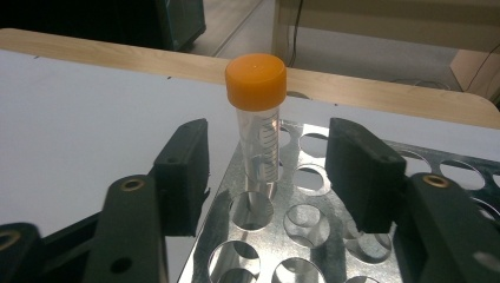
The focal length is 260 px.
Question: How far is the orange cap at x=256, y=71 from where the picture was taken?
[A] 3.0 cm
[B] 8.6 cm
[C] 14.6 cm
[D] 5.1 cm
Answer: B

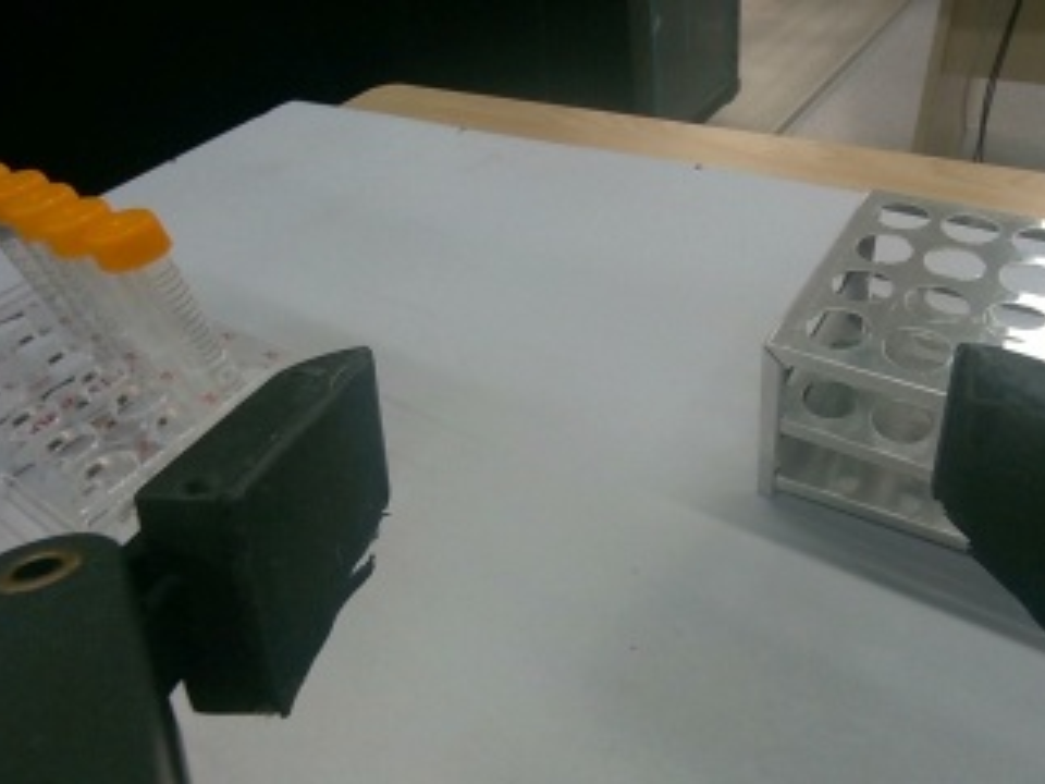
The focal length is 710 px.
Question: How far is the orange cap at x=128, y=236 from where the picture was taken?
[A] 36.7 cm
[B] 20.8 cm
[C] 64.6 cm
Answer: B

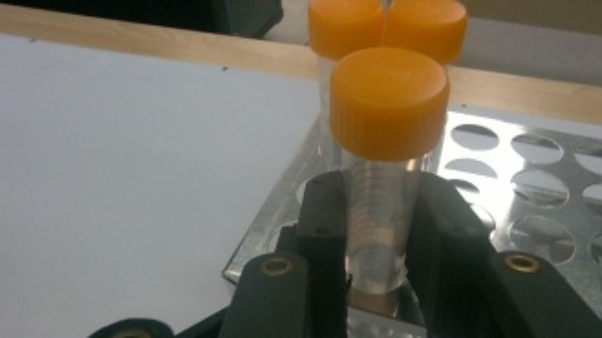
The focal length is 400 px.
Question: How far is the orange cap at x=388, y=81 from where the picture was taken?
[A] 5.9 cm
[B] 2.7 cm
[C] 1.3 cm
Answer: A

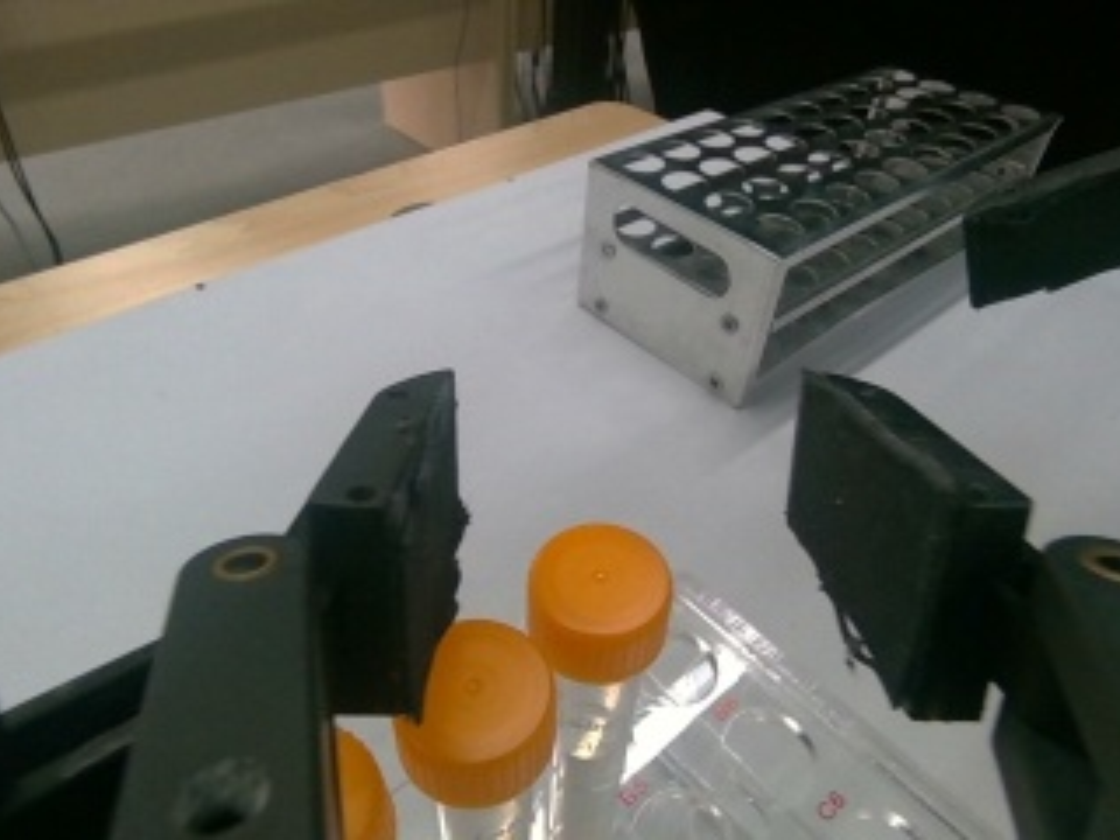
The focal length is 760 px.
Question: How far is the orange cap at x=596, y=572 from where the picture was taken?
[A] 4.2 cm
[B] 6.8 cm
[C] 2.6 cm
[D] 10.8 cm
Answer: D

